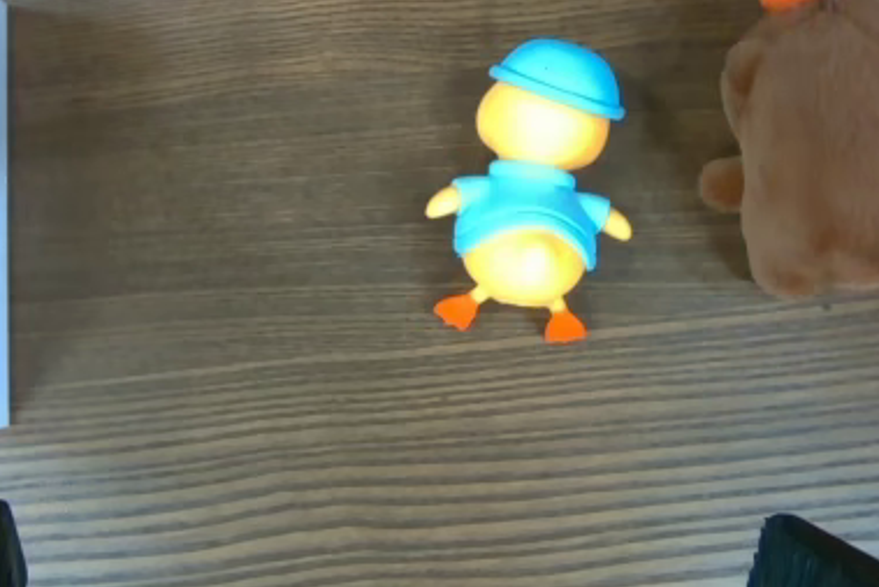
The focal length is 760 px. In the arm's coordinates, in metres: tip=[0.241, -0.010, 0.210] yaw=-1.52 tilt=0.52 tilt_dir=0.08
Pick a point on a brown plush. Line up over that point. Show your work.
Brown plush: at (877, 184)
Where the gripper would land: (408, 396)
Gap right in the picture ≈ 0.152 m
Gap up in the picture ≈ 0.075 m
Picture right, in the arm's axes = (cos(yaw), sin(yaw)) = (cos(-1.52), sin(-1.52)) = (0.051, -0.999)
Picture up, in the arm's axes = (-sin(yaw), cos(yaw)) = (0.999, 0.051)
Move = gap right × picture right + gap up × picture up = 0.152 × (0.051, -0.999) + 0.075 × (0.999, 0.051) = (0.083, -0.148) m
Target = tip + move = (0.241, -0.010) + (0.083, -0.148) = (0.324, -0.158) m
Distance to move = √(0.083² + (-0.148)²) = 0.170 m
Lined up to begin with (within 0.02 m)? 0.170 ≥ 0.02, so no
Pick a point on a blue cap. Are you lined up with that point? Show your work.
Blue cap: at (553, 68)
Where the gripper would land: (408, 396)
Gap right in the picture ≈ 0.052 m
Gap up in the picture ≈ 0.125 m
Picture right, in the arm's axes = (cos(yaw), sin(yaw)) = (cos(-1.52), sin(-1.52)) = (0.051, -0.999)
Picture up, in the arm's axes = (-sin(yaw), cos(yaw)) = (0.999, 0.051)
Move = gap right × picture right + gap up × picture up = 0.052 × (0.051, -0.999) + 0.125 × (0.999, 0.051) = (0.128, -0.046) m
Target = tip + move = (0.241, -0.010) + (0.128, -0.046) = (0.369, -0.056) m
Distance to move = √(0.128² + (-0.046)²) = 0.136 m
Lined up (within 0.02 m)? 0.136 ≥ 0.02, so no
